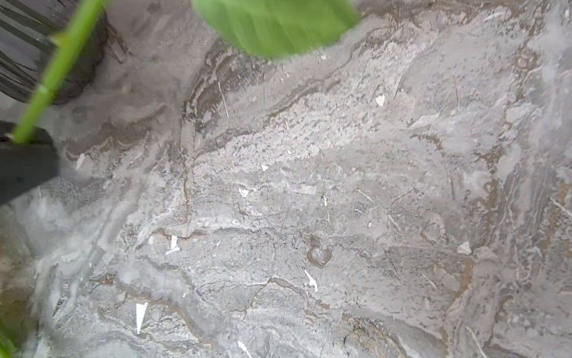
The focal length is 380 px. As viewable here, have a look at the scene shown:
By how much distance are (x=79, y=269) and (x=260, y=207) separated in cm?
15.8

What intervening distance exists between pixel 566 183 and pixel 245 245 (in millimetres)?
171

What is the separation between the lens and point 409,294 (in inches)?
7.07

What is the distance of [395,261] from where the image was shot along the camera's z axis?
18.7 centimetres

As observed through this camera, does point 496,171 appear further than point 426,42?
No

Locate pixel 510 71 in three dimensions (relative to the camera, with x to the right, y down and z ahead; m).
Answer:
(0.111, -0.049, 0.184)

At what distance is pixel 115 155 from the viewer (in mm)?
310

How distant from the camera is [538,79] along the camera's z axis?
0.18 m

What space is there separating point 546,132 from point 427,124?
0.06 meters

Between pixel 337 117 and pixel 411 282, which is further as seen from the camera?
pixel 337 117

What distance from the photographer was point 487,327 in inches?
6.25

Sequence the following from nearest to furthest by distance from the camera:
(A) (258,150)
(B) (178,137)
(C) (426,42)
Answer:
1. (C) (426,42)
2. (A) (258,150)
3. (B) (178,137)

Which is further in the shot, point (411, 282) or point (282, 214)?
point (282, 214)

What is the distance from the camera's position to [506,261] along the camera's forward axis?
16.3 centimetres

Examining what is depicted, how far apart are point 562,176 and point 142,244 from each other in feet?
0.83

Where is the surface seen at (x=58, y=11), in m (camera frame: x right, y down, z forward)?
(-0.159, -0.108, 0.313)

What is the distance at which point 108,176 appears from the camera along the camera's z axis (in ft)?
1.01

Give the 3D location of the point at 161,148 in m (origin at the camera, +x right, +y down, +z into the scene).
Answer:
(-0.085, -0.018, 0.288)

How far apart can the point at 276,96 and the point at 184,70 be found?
8.3cm

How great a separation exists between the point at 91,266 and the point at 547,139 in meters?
0.30

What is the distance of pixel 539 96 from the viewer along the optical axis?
0.573 ft

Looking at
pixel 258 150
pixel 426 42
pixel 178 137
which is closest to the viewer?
pixel 426 42

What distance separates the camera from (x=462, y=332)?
0.535 feet
